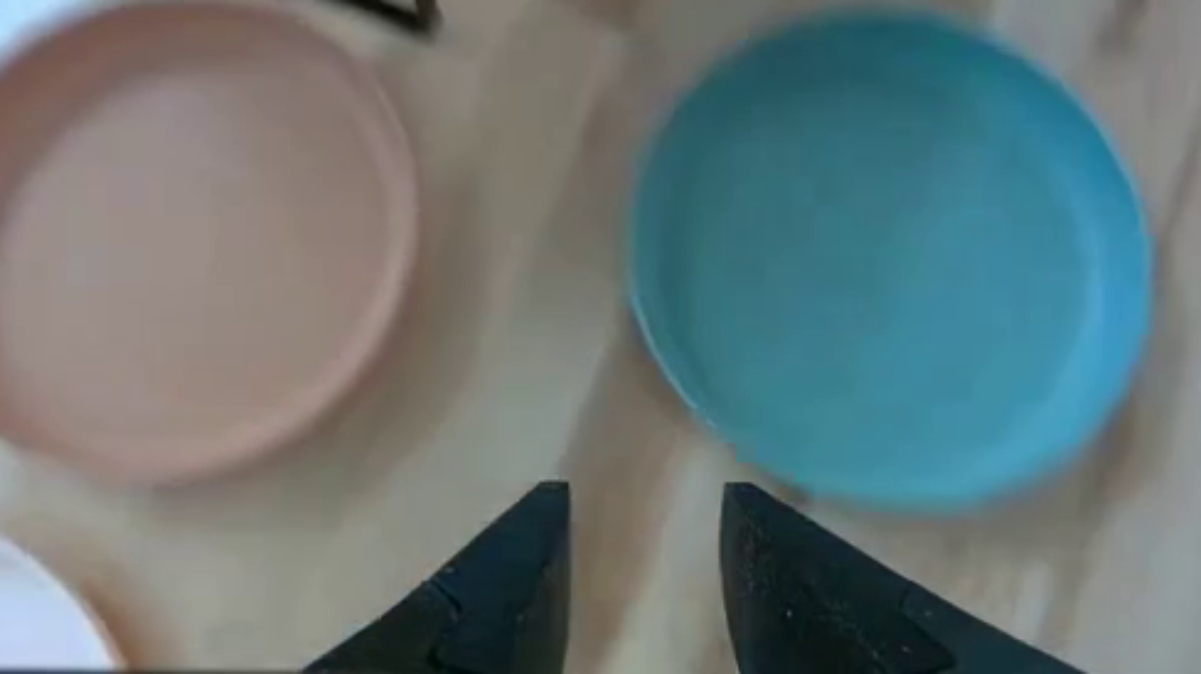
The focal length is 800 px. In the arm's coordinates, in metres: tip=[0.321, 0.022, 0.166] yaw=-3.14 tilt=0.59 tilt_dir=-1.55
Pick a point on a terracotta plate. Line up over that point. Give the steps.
Terracotta plate: at (161, 249)
Spot straight below the gripper: (620, 553)
Error right in the image ≈ -0.174 m
Error up in the image ≈ 0.113 m
Image right, in the arm's axes = (cos(yaw), sin(yaw)) = (cos(-3.14), sin(-3.14)) = (-1.000, -0.002)
Image up, in the arm's axes = (-sin(yaw), cos(yaw)) = (0.002, -1.000)
Move = error right × image right + error up × image up = -0.174 × (-1.000, -0.002) + 0.113 × (0.002, -1.000) = (0.174, -0.113) m
New position = tip + move = (0.321, 0.022) + (0.174, -0.113) = (0.495, -0.091) m
Length of the move = √(0.174² + (-0.113)²) = 0.207 m
Lined up already (within 0.02 m)? 0.207 ≥ 0.02, so no
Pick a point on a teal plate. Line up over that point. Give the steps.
Teal plate: at (892, 247)
Spot straight below the gripper: (620, 553)
Error right in the image ≈ 0.104 m
Error up in the image ≈ 0.113 m
Image right, in the arm's axes = (cos(yaw), sin(yaw)) = (cos(-3.14), sin(-3.14)) = (-1.000, -0.002)
Image up, in the arm's axes = (-sin(yaw), cos(yaw)) = (0.002, -1.000)
Move = error right × image right + error up × image up = 0.104 × (-1.000, -0.002) + 0.113 × (0.002, -1.000) = (-0.104, -0.113) m
New position = tip + move = (0.321, 0.022) + (-0.104, -0.113) = (0.217, -0.091) m
Length of the move = √((-0.104)² + (-0.113)²) = 0.154 m
Lined up already (within 0.02 m)? 0.154 ≥ 0.02, so no
